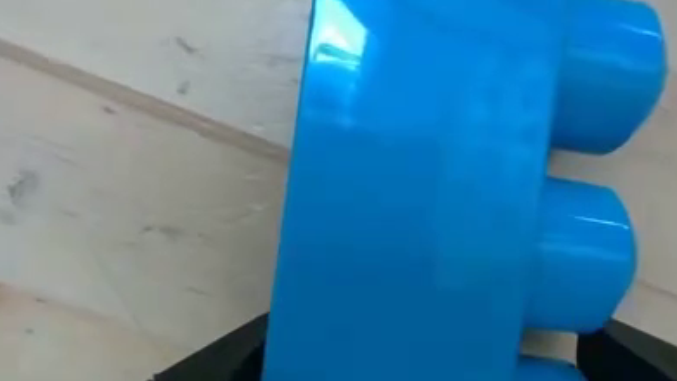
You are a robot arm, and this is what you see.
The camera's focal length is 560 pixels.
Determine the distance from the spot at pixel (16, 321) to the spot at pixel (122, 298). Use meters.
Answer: 0.018 m
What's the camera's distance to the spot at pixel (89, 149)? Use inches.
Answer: 3.9 in
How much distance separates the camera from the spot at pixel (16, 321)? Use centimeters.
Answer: 9.9 cm
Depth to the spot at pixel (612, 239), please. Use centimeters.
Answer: 8.1 cm
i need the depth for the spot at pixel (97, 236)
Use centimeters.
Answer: 10.0 cm
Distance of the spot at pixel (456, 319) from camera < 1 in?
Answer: no
